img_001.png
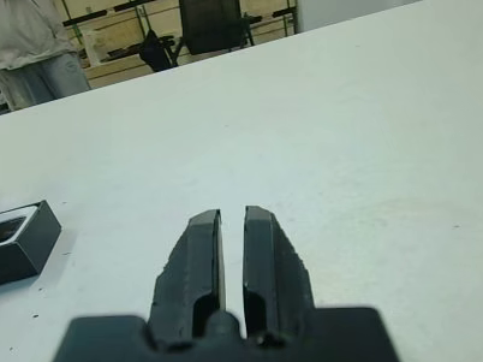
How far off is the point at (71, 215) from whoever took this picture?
Approximately 24.5 centimetres.
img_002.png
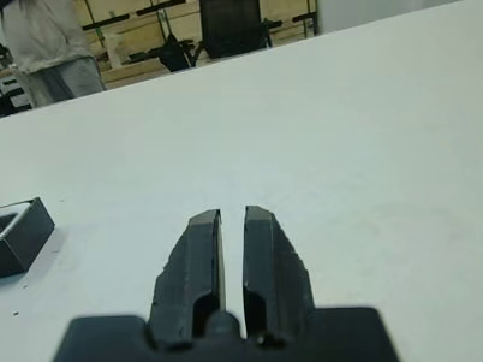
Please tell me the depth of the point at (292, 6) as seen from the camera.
Close to 280.1 centimetres.
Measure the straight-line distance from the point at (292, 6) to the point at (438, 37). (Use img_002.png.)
About 254.2 centimetres, straight-line.
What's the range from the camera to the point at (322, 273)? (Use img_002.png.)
Approximately 14.1 centimetres.
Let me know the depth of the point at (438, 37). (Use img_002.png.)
About 49.6 centimetres from the camera.
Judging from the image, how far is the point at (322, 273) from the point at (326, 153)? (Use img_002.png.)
About 12.9 centimetres.
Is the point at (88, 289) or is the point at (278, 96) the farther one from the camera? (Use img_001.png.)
The point at (278, 96) is farther.
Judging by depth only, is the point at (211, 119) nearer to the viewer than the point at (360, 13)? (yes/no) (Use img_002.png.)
Yes
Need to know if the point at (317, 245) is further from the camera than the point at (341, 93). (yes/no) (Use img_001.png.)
No
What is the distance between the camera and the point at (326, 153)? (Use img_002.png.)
Its depth is about 25.4 centimetres.
